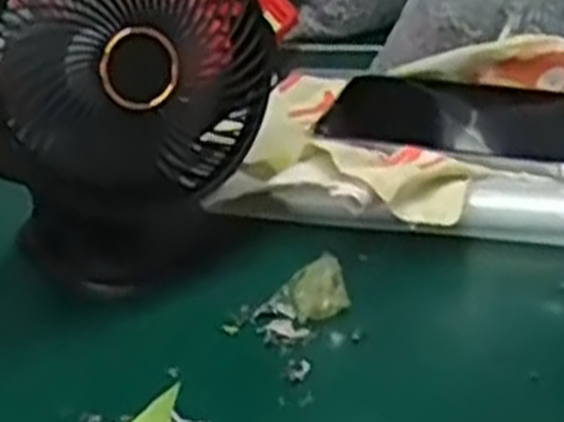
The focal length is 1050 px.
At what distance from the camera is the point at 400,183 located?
0.547m

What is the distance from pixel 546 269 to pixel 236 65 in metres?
0.193

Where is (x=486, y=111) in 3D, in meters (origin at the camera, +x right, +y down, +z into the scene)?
(0.132, -0.064, 0.682)

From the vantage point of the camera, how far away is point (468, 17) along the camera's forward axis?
2.126ft

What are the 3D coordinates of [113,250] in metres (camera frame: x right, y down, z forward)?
(-0.088, 0.020, 0.551)

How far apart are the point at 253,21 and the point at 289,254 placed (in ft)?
0.434

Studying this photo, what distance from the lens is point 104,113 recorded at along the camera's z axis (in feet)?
1.754

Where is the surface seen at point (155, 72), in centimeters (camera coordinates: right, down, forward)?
(-6.1, -6.7, 50.7)

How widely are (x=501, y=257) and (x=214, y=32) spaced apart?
191 millimetres

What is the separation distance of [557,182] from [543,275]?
56mm

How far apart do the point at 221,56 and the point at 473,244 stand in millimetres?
166

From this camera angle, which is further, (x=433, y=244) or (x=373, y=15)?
(x=373, y=15)

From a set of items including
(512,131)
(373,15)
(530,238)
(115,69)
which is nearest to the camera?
(115,69)

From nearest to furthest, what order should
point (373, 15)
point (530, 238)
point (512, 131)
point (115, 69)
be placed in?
point (115, 69) → point (530, 238) → point (512, 131) → point (373, 15)

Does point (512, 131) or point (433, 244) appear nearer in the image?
point (433, 244)

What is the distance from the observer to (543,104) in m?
0.651

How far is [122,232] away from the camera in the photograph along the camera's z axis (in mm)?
549

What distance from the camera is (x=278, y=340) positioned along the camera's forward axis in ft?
1.661

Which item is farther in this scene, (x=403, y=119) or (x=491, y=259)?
(x=403, y=119)

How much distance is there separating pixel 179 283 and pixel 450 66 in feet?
0.715

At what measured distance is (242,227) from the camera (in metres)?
0.605

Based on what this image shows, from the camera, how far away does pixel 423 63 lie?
664 millimetres

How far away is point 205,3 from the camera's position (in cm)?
53.8
